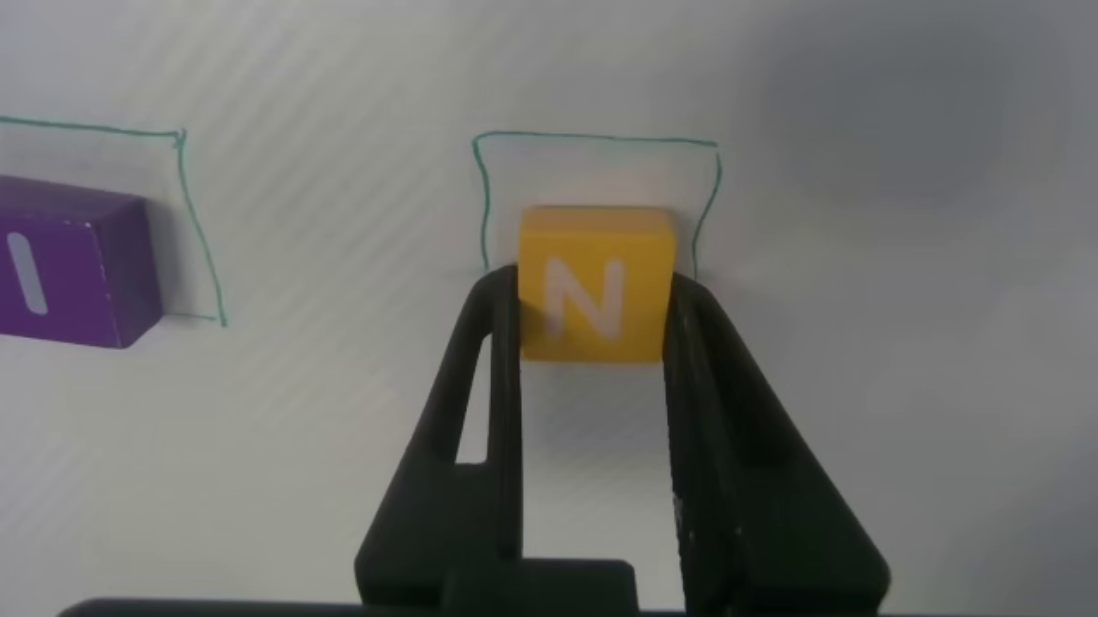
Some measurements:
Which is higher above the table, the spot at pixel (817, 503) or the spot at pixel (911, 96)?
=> The spot at pixel (817, 503)
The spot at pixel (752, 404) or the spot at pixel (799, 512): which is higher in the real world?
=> The spot at pixel (799, 512)
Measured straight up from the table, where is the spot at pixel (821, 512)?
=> About 65 mm
